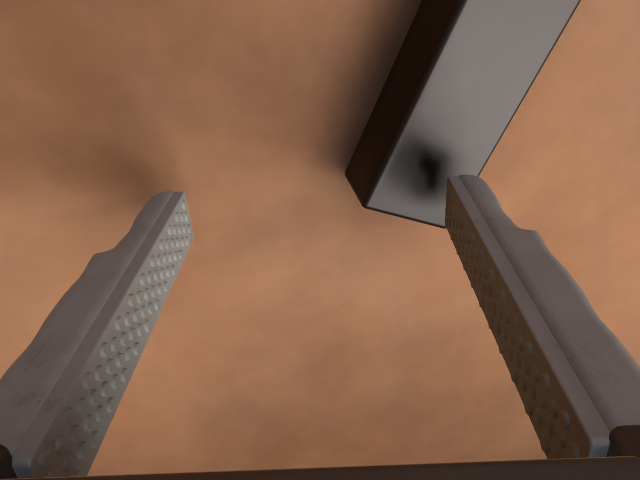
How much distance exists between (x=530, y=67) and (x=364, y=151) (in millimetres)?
56

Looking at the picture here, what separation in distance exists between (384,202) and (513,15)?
0.212 feet

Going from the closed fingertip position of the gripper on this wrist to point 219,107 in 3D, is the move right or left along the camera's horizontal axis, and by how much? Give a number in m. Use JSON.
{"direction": "left", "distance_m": 0.031}

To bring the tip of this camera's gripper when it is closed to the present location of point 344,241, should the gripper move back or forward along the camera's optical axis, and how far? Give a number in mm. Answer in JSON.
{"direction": "forward", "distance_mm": 39}

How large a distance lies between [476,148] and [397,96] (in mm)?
30

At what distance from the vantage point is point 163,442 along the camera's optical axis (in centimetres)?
24.9

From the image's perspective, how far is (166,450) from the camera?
25.3 centimetres

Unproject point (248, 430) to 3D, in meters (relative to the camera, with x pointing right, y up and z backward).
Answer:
(-0.035, -0.093, -0.258)

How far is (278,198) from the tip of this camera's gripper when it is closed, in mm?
27

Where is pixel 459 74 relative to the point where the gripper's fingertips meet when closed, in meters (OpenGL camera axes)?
(0.041, 0.037, 0.016)

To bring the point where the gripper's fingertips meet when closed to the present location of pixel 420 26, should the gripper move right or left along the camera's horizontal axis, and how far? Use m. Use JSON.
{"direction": "right", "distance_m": 0.031}

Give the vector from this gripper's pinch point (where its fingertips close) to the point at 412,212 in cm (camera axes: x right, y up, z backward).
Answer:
(3.2, -0.1, -0.7)

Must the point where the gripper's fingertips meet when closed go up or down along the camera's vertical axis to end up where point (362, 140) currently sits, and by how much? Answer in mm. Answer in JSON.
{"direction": "up", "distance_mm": 24}

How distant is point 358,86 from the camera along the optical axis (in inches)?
6.83

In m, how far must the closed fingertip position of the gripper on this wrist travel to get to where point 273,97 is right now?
0.038

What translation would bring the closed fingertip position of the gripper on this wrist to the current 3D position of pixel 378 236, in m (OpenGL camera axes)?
(0.024, -0.009, -0.042)

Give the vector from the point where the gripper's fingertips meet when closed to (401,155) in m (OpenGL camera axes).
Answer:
(0.026, 0.016, 0.005)

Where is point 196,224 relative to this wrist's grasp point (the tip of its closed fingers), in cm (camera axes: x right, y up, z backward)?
(-4.3, -0.5, -2.1)

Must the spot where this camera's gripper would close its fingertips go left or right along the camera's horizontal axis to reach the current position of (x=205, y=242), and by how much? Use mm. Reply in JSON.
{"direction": "left", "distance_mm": 41}

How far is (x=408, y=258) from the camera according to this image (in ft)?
0.719
